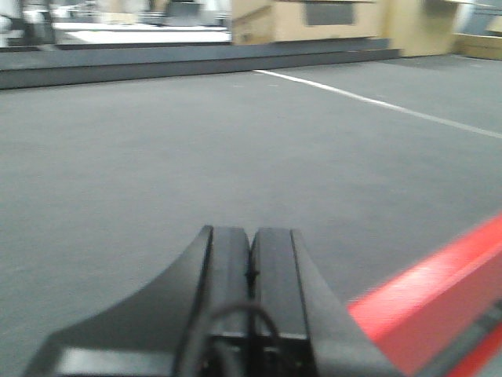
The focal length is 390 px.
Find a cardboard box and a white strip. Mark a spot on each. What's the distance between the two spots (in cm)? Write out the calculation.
Cardboard box: pixel (260, 21), depth ≈ 131.7 cm
White strip: pixel (447, 122), depth ≈ 76.7 cm
Difference in the image plane ≈ 53.1 cm
Depth difference = 131.7 - 76.7 = 55.0 cm
Distance = √(difference in the image plane² + depth difference²) = √(53.1² + 55.0²) = 76.5 cm
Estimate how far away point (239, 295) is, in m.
0.092
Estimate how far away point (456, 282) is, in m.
0.308
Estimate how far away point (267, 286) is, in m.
0.091
